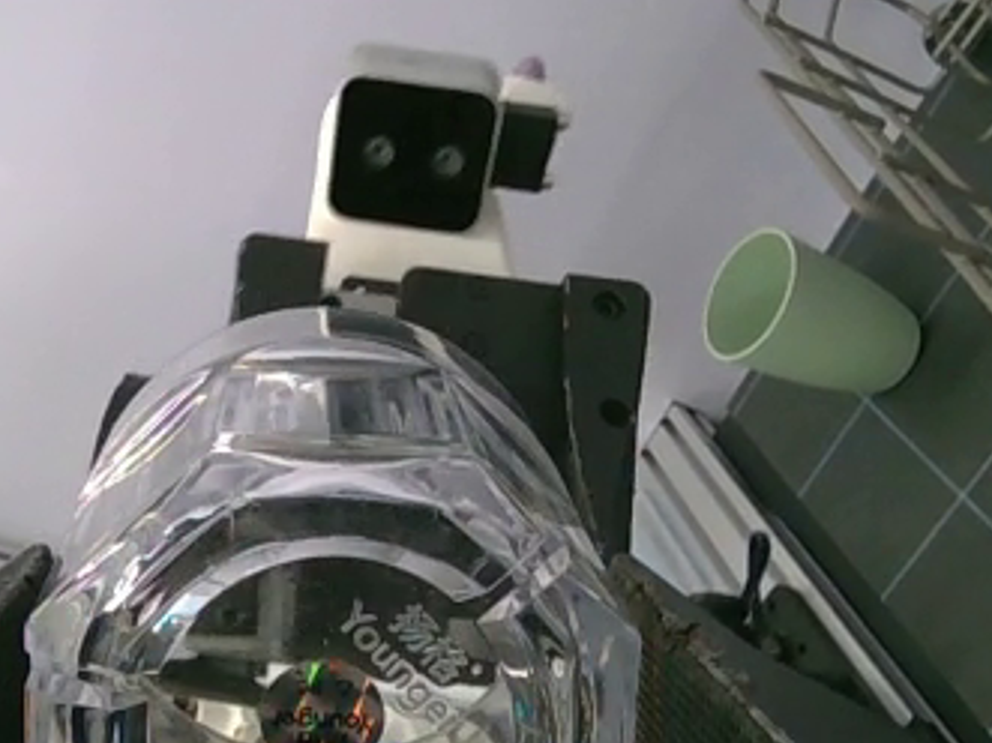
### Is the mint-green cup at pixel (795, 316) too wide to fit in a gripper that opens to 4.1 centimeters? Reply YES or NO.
YES.

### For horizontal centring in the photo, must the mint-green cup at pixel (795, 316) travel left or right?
left

